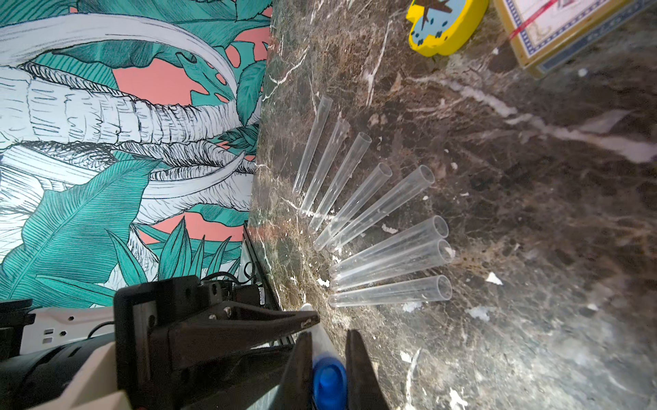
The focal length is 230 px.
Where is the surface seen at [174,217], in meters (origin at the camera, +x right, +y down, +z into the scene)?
(-0.435, 0.017, 0.663)

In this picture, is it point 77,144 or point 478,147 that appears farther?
point 77,144

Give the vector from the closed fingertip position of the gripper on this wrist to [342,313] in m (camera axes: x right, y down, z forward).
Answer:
(0.019, 0.059, 0.170)

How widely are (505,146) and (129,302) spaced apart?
0.728ft

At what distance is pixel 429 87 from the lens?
6.93 inches

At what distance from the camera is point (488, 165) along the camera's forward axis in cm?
13.9

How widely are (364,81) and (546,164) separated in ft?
0.592

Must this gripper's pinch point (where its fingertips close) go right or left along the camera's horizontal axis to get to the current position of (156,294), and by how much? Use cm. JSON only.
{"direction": "left", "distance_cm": 9.9}

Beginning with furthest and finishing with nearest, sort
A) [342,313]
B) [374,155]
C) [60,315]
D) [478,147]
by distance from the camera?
[60,315]
[342,313]
[374,155]
[478,147]

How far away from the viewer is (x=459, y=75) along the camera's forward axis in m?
0.156

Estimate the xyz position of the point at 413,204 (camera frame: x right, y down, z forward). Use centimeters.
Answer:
(7.1, -0.5, 18.6)

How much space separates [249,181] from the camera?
73.0 cm

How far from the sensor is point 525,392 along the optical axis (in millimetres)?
119

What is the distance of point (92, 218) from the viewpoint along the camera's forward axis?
578mm

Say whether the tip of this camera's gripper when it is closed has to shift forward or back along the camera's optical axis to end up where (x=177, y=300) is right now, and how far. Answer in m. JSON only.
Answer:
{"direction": "forward", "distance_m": 0.046}

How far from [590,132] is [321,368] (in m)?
0.149

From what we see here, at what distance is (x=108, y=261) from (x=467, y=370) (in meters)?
0.835

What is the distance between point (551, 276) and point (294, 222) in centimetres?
32.9

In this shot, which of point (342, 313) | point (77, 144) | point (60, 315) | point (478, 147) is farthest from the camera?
point (77, 144)

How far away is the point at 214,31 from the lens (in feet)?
1.865

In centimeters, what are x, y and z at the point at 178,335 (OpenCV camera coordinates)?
(-7.6, 6.1, 11.9)

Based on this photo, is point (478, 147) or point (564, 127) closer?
point (564, 127)

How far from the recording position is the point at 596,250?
0.100 m

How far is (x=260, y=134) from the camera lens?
62.2cm

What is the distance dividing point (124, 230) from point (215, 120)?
36.9 centimetres

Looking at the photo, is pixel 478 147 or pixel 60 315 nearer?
pixel 478 147

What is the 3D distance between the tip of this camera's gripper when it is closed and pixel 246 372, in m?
0.082
